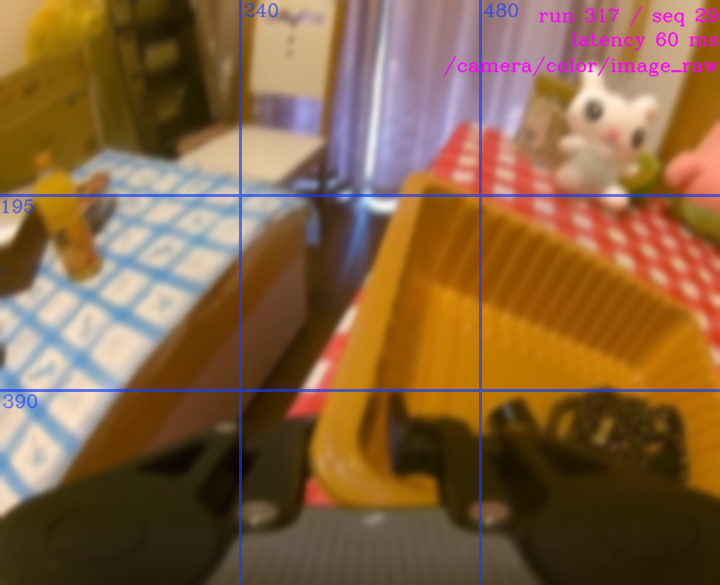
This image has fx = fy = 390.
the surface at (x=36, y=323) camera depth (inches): 22.6
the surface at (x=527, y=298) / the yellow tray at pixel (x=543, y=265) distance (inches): 1.1
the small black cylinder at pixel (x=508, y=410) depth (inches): 7.5
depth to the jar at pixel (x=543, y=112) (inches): 18.9
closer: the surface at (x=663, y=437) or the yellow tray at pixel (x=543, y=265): surface at (x=663, y=437)
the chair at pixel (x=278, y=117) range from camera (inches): 64.8
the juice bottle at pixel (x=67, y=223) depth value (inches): 23.3
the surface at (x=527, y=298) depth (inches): 10.4
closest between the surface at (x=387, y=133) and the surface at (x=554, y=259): surface at (x=554, y=259)
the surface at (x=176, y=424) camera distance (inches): 26.7
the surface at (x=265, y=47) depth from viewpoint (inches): 47.4
